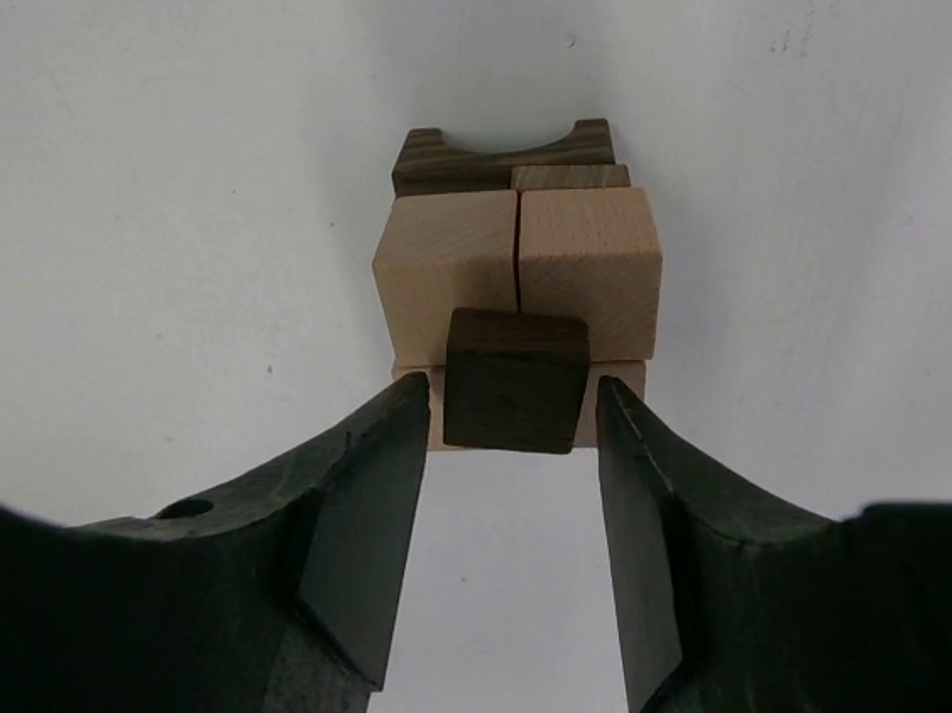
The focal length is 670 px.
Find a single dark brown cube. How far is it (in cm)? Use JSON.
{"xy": [516, 380], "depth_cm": 14.2}
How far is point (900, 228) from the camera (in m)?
0.217
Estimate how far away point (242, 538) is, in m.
0.060
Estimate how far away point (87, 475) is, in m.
0.304
